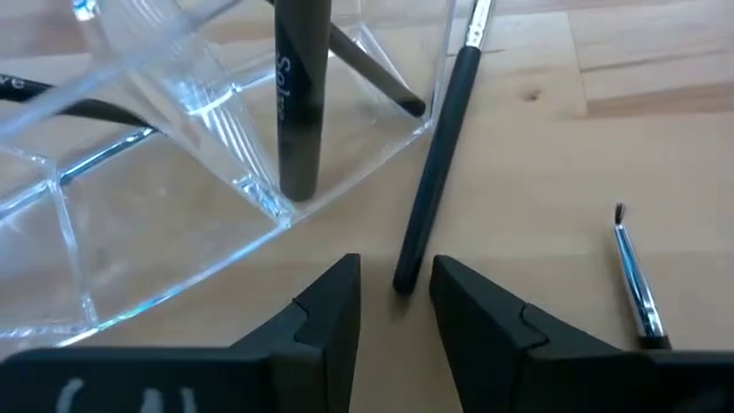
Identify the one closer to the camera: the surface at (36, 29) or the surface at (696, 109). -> The surface at (696, 109).
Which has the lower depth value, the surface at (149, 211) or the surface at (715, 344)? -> The surface at (715, 344).
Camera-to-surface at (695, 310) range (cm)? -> ~9.4 centimetres.
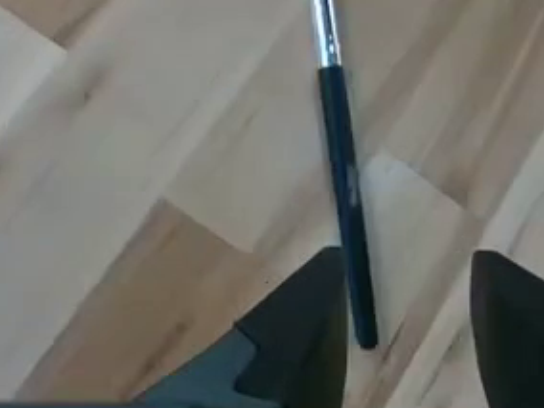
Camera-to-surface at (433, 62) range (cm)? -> ~19.3 centimetres.
